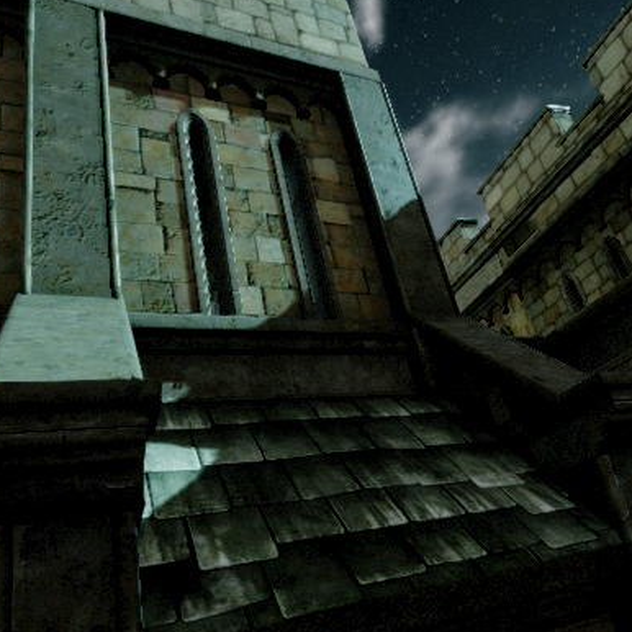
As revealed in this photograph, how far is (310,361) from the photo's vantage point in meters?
4.64

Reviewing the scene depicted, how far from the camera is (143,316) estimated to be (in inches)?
163

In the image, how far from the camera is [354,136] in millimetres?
6260

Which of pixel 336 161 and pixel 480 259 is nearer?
pixel 336 161

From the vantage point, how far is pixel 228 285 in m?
4.81

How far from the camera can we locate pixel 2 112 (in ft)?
16.4

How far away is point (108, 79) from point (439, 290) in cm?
387

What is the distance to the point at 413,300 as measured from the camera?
5.18 m

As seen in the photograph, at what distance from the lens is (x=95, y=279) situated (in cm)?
412

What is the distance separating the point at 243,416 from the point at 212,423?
247 millimetres

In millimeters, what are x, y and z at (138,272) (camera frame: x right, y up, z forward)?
(-1467, 324, 4581)

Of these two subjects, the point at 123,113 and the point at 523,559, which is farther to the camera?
the point at 123,113

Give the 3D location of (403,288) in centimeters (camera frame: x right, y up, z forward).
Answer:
(87, 23, 519)

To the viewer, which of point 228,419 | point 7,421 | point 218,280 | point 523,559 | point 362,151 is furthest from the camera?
point 362,151

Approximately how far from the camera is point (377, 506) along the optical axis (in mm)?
2912

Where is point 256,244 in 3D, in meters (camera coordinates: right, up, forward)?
(-0.55, 0.64, 5.20)

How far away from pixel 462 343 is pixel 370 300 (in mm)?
1307

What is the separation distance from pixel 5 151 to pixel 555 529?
5.14 metres

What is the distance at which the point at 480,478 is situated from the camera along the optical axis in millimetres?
3375

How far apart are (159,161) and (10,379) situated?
332 centimetres

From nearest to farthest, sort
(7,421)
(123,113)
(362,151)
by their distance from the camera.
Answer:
(7,421)
(123,113)
(362,151)

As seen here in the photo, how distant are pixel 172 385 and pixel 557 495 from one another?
2.91 metres

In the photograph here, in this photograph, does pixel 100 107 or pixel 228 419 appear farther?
pixel 100 107
